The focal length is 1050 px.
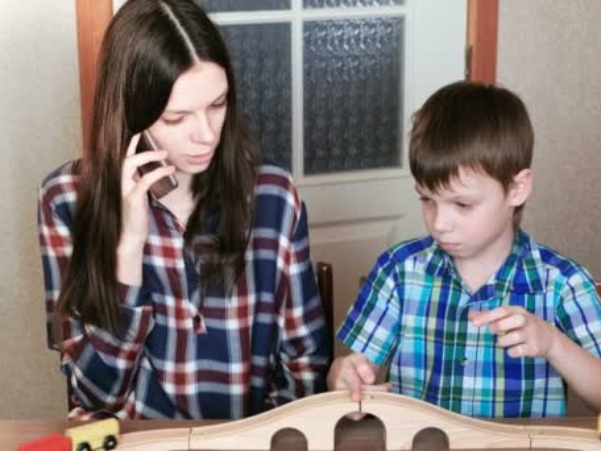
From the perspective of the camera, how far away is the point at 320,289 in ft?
5.61

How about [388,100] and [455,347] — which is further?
[388,100]

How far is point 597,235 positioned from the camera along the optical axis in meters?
2.56

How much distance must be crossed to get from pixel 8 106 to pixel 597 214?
4.56 ft

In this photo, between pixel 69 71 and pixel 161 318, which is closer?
pixel 161 318

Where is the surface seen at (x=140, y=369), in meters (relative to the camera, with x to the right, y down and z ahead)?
(-0.25, 0.22, 1.62)

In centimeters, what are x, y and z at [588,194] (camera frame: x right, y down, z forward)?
(69, -7, 253)

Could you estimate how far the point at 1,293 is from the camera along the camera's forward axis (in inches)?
88.6

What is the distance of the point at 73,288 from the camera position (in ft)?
4.94

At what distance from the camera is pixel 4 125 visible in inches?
85.1

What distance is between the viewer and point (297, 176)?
248cm

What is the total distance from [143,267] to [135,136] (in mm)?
223

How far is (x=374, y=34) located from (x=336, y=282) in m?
0.59

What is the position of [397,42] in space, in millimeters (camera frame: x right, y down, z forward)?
(227, -429, 2470)

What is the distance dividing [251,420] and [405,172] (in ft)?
4.59

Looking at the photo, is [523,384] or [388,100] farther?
[388,100]

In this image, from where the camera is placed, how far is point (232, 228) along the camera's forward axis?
1588 mm

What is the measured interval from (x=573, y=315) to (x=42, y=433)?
0.73 meters

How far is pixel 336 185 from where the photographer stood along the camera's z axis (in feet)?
8.24

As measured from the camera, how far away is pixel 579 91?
2468 mm

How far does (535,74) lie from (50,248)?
50.9 inches
